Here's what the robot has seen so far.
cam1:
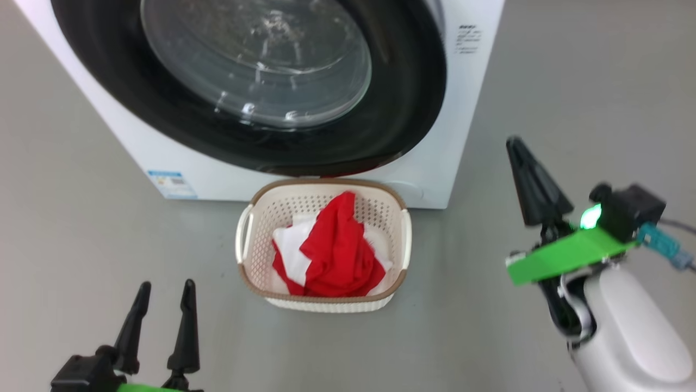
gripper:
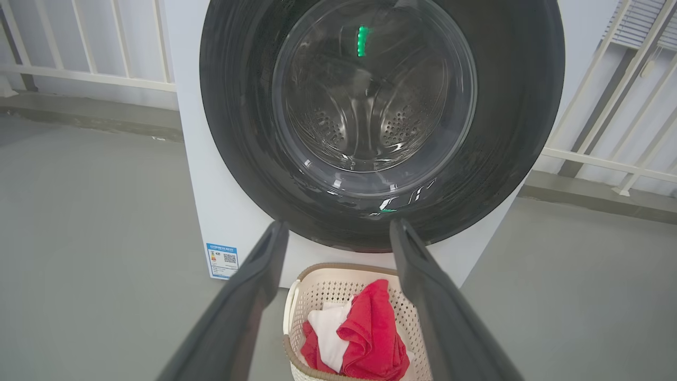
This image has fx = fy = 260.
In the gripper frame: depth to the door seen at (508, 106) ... 36 cm.
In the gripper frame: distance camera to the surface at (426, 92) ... 40 cm.
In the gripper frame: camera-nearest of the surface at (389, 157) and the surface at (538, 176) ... The surface at (389, 157).
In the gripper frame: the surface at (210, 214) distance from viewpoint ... 55 cm.
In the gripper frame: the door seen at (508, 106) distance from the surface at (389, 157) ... 20 cm.
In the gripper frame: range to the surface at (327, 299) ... 63 cm.
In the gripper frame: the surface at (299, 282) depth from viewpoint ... 53 cm.
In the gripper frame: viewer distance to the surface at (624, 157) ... 137 cm.
